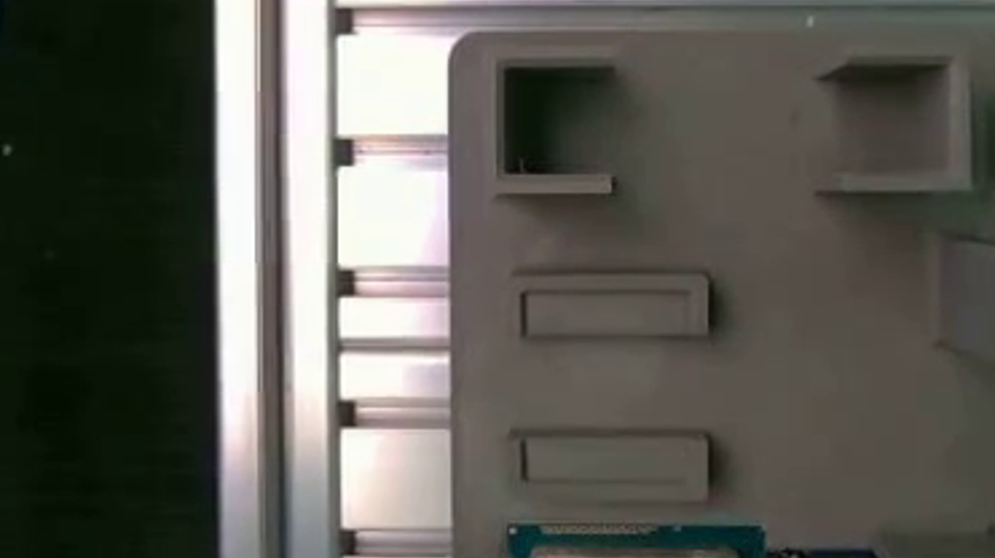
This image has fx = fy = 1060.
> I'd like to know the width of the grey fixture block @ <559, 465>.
1.9 centimeters
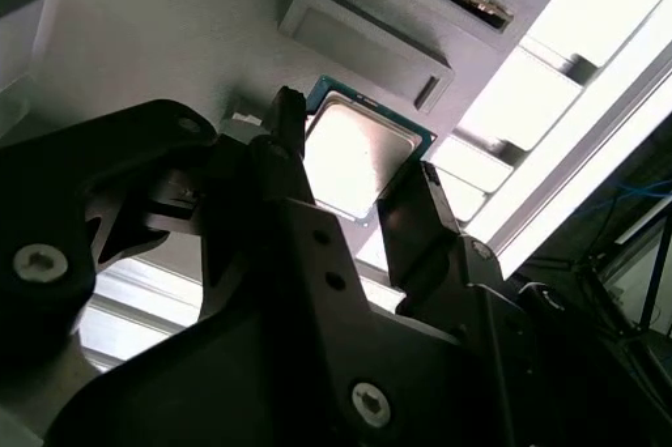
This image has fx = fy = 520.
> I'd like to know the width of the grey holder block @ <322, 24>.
1.7 centimeters
